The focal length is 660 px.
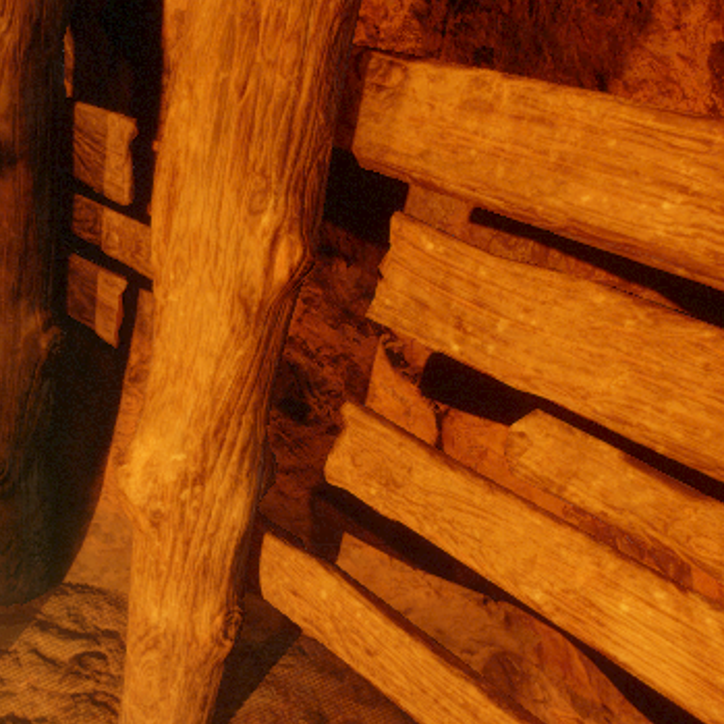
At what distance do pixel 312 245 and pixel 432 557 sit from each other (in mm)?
1419

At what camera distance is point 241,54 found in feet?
4.42

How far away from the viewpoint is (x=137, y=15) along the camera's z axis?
2400 mm

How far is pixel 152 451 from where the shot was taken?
1685 mm

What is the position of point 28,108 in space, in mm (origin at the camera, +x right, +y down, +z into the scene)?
(-1032, -769, 2042)

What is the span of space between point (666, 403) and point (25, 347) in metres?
2.06

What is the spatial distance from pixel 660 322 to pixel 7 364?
211 cm

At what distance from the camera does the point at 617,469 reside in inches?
54.4

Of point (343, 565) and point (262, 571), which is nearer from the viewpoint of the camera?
point (262, 571)

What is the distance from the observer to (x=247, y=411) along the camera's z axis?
171 cm

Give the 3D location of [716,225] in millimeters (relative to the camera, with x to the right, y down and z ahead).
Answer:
(580, -217, 1207)

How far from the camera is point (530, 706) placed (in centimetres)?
250

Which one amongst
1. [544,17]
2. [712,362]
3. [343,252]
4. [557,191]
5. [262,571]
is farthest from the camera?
[343,252]

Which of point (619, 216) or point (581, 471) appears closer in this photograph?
point (619, 216)

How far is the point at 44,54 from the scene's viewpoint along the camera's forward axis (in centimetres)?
204

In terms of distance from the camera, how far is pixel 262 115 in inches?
54.8

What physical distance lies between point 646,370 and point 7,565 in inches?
103

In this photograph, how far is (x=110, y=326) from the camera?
7.52 ft

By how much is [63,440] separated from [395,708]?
72.7 inches

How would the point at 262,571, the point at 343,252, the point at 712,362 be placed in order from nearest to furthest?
the point at 712,362
the point at 262,571
the point at 343,252

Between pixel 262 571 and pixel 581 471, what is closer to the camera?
pixel 581 471

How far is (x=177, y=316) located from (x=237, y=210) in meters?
0.30

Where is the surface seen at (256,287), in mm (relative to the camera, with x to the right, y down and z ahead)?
(-251, -166, 1547)
